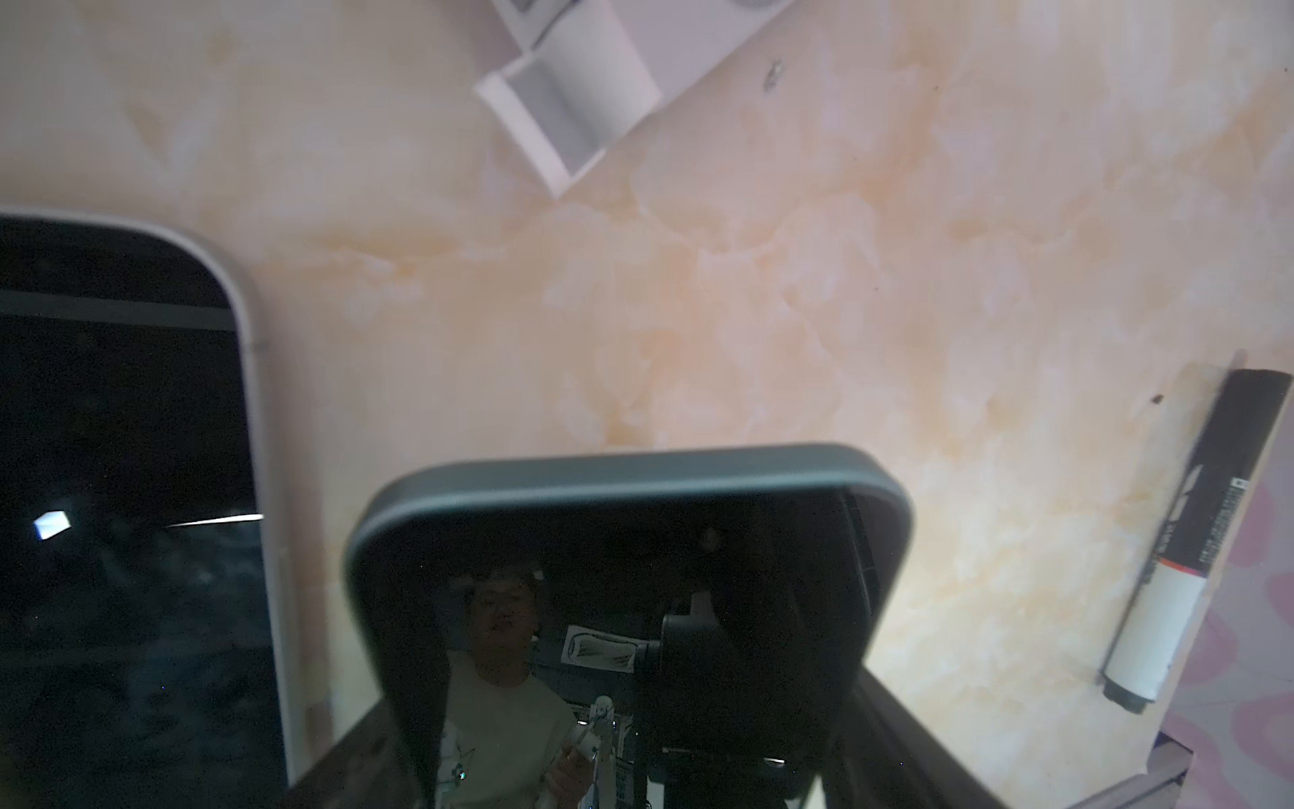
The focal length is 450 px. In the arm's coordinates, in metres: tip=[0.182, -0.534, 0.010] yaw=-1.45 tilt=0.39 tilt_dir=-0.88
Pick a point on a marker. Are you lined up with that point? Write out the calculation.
Marker: pixel (1161, 582)
Spot straight below the gripper: (603, 612)
Error right in the picture ~ 0.249 m
Error up in the picture ~ -0.047 m (measured in the arm's xy plane; from this camera angle, the point appears above the landing spot)
Picture right, in the arm's axes = (cos(yaw), sin(yaw)) = (cos(-1.45), sin(-1.45)) = (0.121, -0.993)
Picture up, in the arm's axes = (-sin(yaw), cos(yaw)) = (0.993, 0.121)
Move = error right * picture right + error up * picture up = 0.249 * (0.121, -0.993) + (-0.047) * (0.993, 0.121) = (-0.017, -0.253) m
Target = tip + move = (0.182, -0.534) + (-0.017, -0.253) = (0.165, -0.787) m
Distance to move = sqrt((-0.017)**2 + (-0.253)**2) = 0.254 m
Lined up (within 0.02 m)? 0.254 >= 0.02, so no
